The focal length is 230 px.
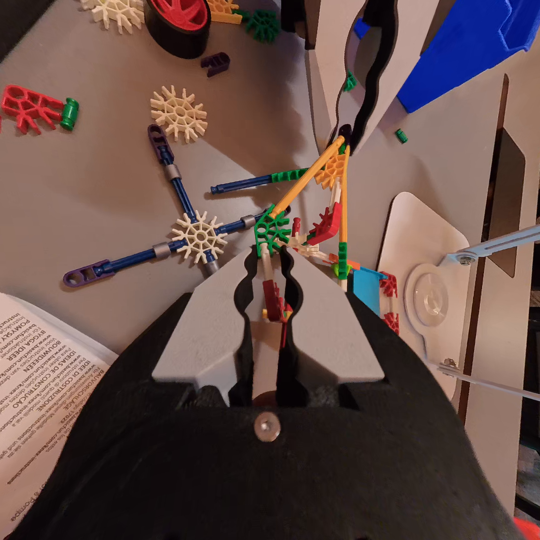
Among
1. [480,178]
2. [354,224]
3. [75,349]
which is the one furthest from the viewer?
[480,178]

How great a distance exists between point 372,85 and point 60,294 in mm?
234

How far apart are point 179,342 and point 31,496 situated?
12.1cm

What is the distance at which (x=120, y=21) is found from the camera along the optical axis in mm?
148

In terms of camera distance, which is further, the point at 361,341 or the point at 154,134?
the point at 154,134

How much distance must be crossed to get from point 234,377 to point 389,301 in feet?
0.724

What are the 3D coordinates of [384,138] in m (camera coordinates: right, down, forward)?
(0.133, -0.153, 0.264)

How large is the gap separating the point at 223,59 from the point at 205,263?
0.541ft

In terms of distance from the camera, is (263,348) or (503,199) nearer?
(263,348)

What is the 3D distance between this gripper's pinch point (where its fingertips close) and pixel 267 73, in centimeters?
16.7

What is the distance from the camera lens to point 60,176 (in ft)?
0.441

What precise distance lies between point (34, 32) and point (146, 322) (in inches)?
7.26

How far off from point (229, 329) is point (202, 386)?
20mm

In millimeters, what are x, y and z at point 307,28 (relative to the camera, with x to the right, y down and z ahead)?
(21, -133, 125)

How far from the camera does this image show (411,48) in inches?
5.34

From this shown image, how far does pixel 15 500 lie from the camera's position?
0.339 ft

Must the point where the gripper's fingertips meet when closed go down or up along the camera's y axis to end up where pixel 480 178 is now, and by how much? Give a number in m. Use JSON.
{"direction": "up", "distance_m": 0.129}

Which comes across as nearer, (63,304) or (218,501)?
(218,501)

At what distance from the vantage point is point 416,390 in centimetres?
6.0

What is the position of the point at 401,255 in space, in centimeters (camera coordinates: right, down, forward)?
(15.0, -1.7, 25.8)

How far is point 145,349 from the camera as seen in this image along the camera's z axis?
70 mm

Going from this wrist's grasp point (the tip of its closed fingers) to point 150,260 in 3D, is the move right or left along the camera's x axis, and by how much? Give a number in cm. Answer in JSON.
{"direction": "left", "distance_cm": 8.1}

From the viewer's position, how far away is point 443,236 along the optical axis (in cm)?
29.6

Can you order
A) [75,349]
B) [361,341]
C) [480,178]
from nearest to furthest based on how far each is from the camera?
[361,341]
[75,349]
[480,178]

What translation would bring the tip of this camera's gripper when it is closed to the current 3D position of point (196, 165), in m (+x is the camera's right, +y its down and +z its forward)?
(-0.055, -0.063, 0.017)

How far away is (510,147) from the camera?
1.349ft

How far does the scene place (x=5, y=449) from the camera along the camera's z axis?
0.338 ft
